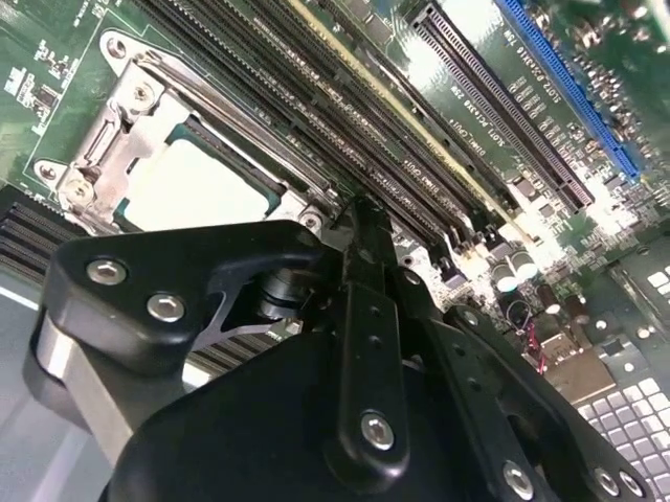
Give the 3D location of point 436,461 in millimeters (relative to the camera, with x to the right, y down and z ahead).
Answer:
(18, 37, 70)

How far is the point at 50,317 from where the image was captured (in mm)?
71

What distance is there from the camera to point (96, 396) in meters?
0.068

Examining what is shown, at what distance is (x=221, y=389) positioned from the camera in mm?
68

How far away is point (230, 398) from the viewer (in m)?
0.067

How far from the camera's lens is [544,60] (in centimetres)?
12.3

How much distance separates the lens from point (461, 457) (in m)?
0.070

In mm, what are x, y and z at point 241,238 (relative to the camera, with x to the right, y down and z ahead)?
(-23, -2, 102)

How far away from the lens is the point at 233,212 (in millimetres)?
152

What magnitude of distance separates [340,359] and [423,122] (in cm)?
9.1

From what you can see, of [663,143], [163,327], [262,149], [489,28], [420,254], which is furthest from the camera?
[420,254]

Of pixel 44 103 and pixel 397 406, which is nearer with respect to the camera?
pixel 397 406

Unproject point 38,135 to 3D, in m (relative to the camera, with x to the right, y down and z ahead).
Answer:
(-0.103, -0.039, 0.143)

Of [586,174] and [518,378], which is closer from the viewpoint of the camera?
[518,378]

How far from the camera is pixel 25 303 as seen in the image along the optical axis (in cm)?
18.1

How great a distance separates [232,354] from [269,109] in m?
0.130

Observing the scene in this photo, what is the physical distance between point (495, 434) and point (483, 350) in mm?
39

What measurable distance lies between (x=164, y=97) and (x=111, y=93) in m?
0.017

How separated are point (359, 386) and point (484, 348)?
52mm

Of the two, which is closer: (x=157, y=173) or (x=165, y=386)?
(x=165, y=386)

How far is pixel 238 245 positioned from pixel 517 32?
0.102 m

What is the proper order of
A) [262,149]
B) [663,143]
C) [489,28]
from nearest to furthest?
[663,143]
[489,28]
[262,149]

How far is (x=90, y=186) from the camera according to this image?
0.148m
